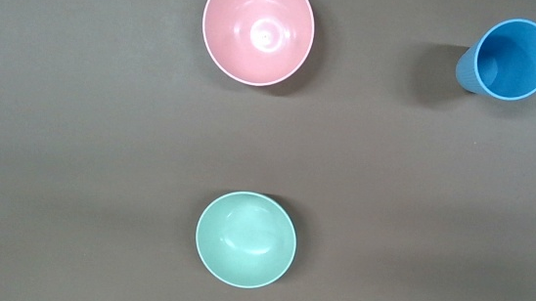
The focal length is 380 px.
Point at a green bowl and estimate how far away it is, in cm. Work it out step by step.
Location: (245, 232)
Edge pixels: (196, 239), (295, 239)
Span in pixels = 295 - 196 = 99 px
Physical span ≈ 13.7 cm
Distance = focal length × physical span / span in pixels = 380 × 13.7 / 99 = 52.6 cm
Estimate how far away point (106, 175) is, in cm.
55.6
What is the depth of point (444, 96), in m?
0.513
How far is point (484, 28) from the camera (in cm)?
49.5
